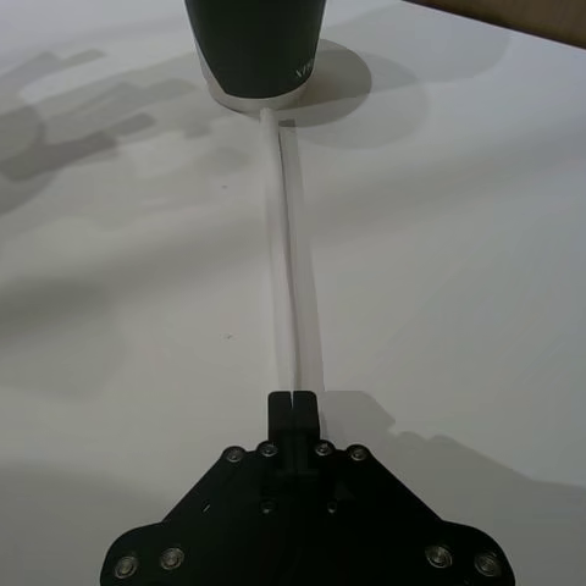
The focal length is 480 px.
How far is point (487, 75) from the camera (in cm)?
29.4
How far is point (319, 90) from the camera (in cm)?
28.8
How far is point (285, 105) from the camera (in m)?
0.277
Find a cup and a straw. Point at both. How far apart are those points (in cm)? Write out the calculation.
Cup: at (256, 50), depth ≈ 23.7 cm
Straw: at (280, 256), depth ≈ 22.1 cm
Gap in the image plane ≈ 10.4 cm
Depth gap = 23.7 − 22.1 = 1.6 cm
Total distance = √(gap in the image plane² + depth gap²) = √(10.4² + 1.6²) = 10.5 cm
